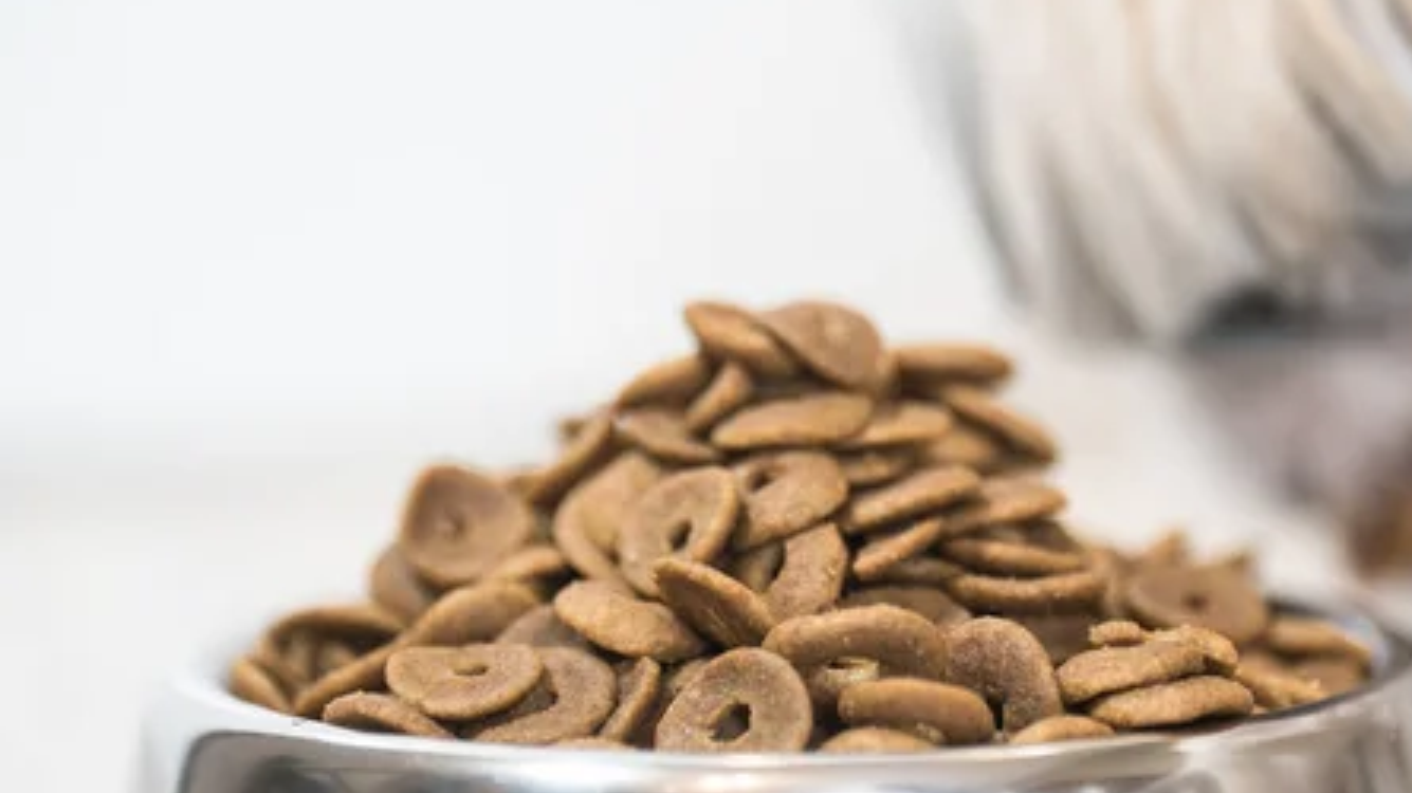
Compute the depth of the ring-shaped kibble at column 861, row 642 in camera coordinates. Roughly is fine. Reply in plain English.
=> Somewhere near 310 mm.
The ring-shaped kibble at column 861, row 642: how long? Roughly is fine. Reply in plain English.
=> About 16 mm, I think.
